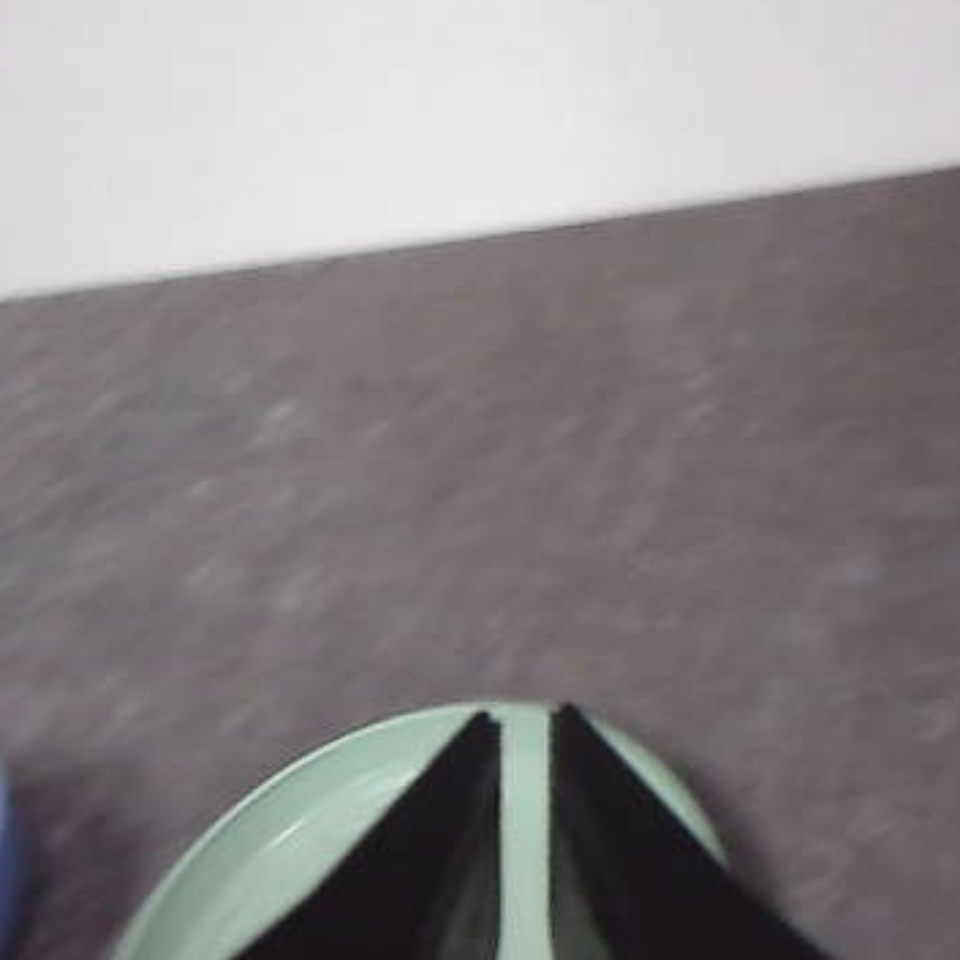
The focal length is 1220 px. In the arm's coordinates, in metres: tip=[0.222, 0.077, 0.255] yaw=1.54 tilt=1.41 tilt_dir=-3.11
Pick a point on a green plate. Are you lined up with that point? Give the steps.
Green plate: pixel (267, 882)
Where the gripper would land, going straight down: below the picture
Gap right in the picture ~ -0.168 m
Gap up in the picture ~ 0.196 m
Picture right, in the arm's axes = (cos(yaw), sin(yaw)) = (cos(1.54), sin(1.54)) = (0.031, 1.000)
Picture up, in the arm's axes = (-sin(yaw), cos(yaw)) = (-1.000, 0.031)
Move = gap right * picture right + gap up * picture up = -0.168 * (0.031, 1.000) + 0.196 * (-1.000, 0.031) = (-0.201, -0.162) m
Goal = tip + move = (0.222, 0.077) + (-0.201, -0.162) = (0.021, -0.085) m
Length of the move = sqrt((-0.201)**2 + (-0.162)**2) = 0.258 m
Lined up (within 0.02 m)? 0.258 >= 0.02, so no
